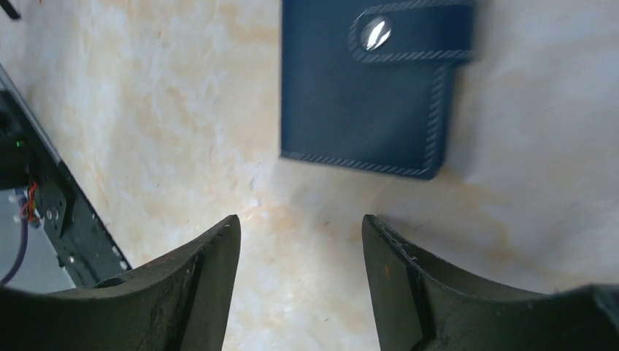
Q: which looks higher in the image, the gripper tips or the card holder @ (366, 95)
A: The card holder @ (366, 95).
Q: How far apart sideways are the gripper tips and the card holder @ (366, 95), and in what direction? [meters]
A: Right by 0.026m.
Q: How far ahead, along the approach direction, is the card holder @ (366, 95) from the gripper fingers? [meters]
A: 0.024m.
